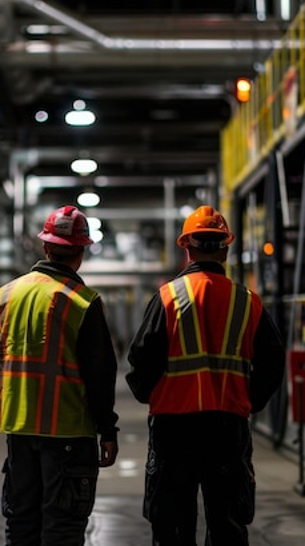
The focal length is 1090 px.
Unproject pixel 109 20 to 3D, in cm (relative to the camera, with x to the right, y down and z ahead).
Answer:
(-71, -420, 1824)

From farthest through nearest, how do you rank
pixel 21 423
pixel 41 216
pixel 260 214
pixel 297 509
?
pixel 41 216, pixel 260 214, pixel 297 509, pixel 21 423

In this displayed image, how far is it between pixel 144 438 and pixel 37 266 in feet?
35.1

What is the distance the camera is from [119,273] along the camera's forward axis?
3377 centimetres

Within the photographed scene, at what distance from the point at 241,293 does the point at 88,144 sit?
22987 mm

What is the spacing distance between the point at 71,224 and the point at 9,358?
68 cm

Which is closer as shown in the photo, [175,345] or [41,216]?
[175,345]

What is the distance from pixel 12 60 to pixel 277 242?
692 centimetres

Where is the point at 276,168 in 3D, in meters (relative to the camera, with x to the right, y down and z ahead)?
(1.51, -1.27, 13.37)

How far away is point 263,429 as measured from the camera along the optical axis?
15.2 metres

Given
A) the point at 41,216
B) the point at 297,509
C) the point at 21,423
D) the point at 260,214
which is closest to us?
the point at 21,423

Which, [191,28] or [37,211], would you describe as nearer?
[191,28]

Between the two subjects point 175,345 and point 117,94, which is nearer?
point 175,345

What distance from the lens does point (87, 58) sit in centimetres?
1805

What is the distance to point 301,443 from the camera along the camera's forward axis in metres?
9.77

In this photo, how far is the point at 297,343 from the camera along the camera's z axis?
13.0 m

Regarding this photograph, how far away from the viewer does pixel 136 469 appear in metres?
11.8

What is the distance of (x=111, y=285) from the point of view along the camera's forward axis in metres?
33.8

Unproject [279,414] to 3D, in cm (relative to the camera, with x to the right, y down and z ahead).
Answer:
(157, 176, 1357)

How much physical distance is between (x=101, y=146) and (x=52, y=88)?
5.73 metres

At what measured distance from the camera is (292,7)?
18745 millimetres

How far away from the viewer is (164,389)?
487cm

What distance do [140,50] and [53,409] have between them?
44.5 ft
